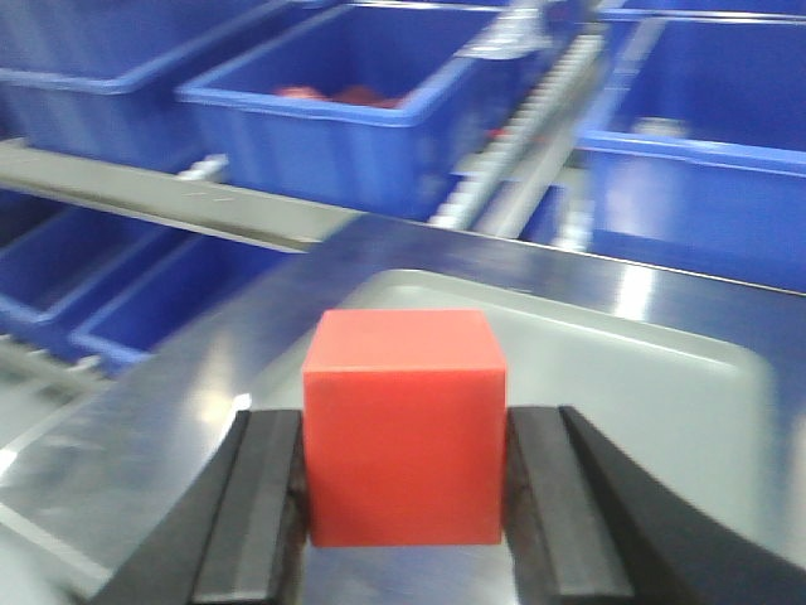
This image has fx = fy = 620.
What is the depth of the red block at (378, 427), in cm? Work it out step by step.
True size ~ 3.4 cm
Endpoints: (304, 427), (504, 427)
Size in the image = 504 - 304 = 200 px
Distance from the camera = focal length * true size / size in the image = 620 * 3.4 / 200 = 10.5 cm
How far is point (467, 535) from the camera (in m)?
0.115
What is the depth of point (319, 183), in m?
0.844
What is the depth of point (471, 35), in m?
1.099
